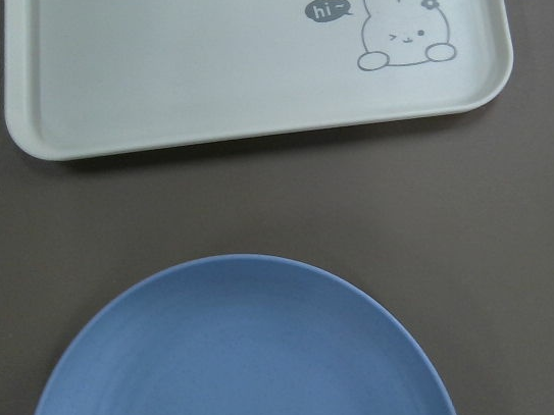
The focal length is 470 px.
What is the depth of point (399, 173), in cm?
27.8
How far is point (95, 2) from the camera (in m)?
0.307
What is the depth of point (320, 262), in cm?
27.4
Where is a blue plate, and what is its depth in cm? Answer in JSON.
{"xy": [229, 349], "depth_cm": 26.5}
